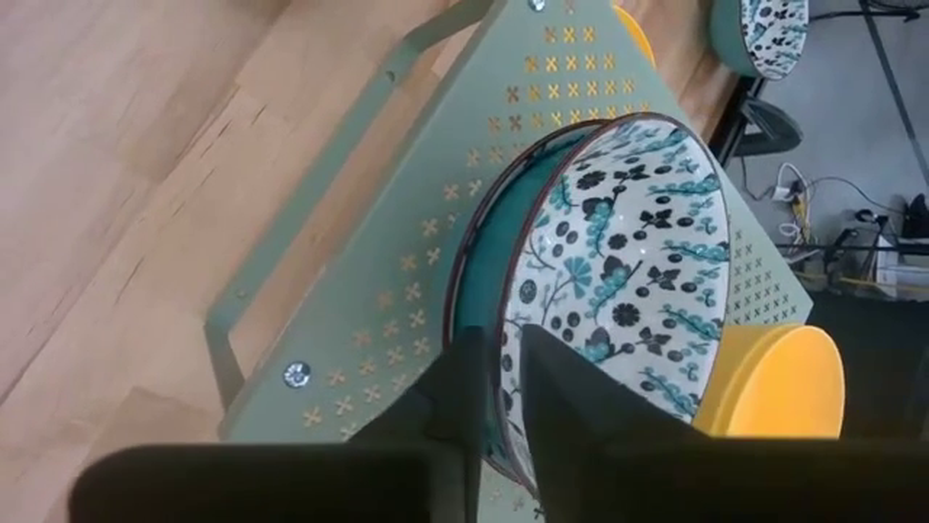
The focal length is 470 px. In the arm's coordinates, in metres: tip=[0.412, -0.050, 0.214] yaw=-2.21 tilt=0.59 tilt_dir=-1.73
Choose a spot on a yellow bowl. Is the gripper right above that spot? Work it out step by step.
Yellow bowl: pixel (775, 390)
Spot straight below the gripper: (387, 297)
Gap right in the picture ≈ 0.179 m
Gap up in the picture ≈ -0.053 m
Picture right, in the arm's axes = (cos(yaw), sin(yaw)) = (cos(-2.21), sin(-2.21)) = (-0.597, -0.803)
Picture up, in the arm's axes = (-sin(yaw), cos(yaw)) = (0.803, -0.597)
Move = gap right * picture right + gap up * picture up = 0.179 * (-0.597, -0.803) + (-0.053) * (0.803, -0.597) = (-0.149, -0.112) m
New position = tip + move = (0.412, -0.050) + (-0.149, -0.112) = (0.263, -0.162) m
Length of the move = sqrt((-0.149)^2 + (-0.112)^2) = 0.186 m
Lined up (within 0.02 m)? 0.186 >= 0.02, so no
